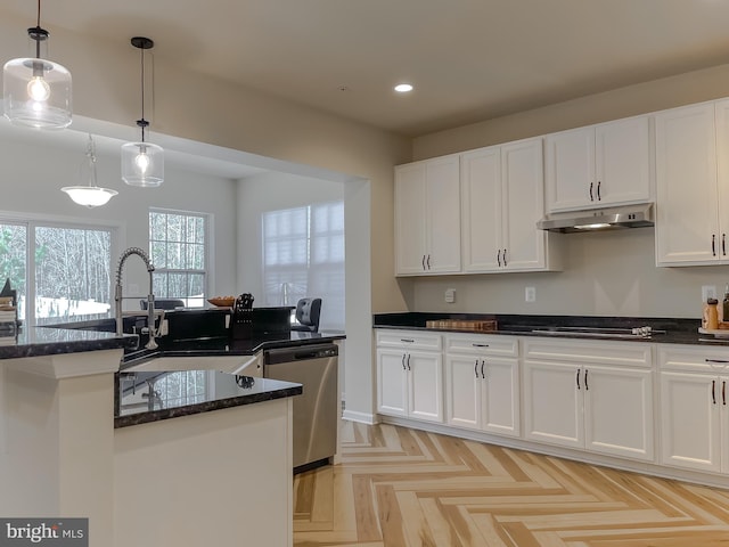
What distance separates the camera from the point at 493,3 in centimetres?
292

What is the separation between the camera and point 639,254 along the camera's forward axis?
161 inches

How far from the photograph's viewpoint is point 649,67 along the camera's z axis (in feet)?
12.4

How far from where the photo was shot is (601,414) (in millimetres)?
3641

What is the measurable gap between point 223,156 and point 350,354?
212 centimetres

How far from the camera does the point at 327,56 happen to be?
11.6ft

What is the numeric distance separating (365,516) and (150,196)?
5273 millimetres

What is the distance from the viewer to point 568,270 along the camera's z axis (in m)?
4.43

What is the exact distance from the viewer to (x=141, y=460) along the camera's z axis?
1.42 meters

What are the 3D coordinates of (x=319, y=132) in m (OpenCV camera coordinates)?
(-0.37, -1.15, 4.57)

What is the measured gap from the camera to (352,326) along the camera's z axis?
5.11 metres

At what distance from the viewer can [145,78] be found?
11.3ft

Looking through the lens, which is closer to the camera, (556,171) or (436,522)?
(436,522)

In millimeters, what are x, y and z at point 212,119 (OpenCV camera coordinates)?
(-1031, -1046, 3795)

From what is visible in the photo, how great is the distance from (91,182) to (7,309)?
4.74m

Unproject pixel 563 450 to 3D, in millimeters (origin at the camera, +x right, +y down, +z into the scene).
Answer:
(1381, 1231, 3891)

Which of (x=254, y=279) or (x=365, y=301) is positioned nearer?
(x=365, y=301)

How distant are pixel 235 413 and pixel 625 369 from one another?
2.80 m

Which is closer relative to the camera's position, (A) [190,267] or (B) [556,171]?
(B) [556,171]

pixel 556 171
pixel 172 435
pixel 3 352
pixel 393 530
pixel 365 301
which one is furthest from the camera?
pixel 365 301

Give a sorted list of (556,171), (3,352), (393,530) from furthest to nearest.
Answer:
(556,171) → (393,530) → (3,352)

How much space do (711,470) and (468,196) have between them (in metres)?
2.56

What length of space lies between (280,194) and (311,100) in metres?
3.03
